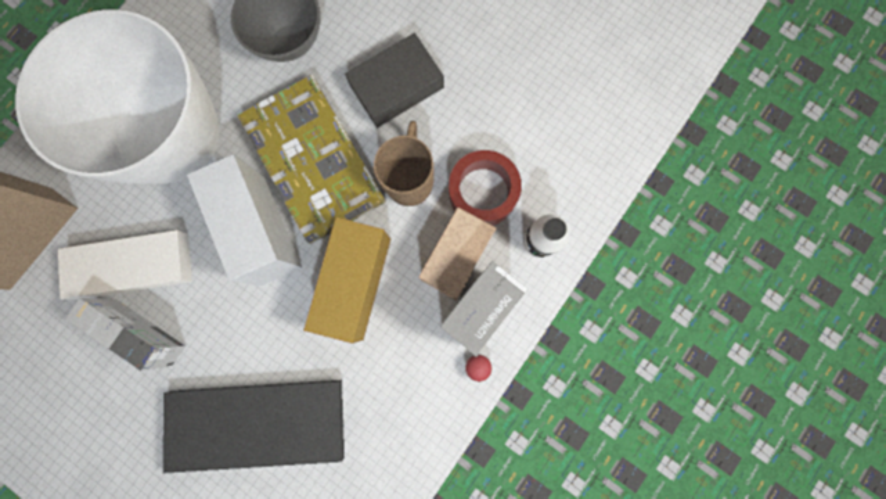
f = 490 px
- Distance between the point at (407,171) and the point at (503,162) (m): 0.15
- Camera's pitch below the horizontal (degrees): 82
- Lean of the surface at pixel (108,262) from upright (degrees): 90
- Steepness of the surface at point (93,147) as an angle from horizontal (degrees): 75
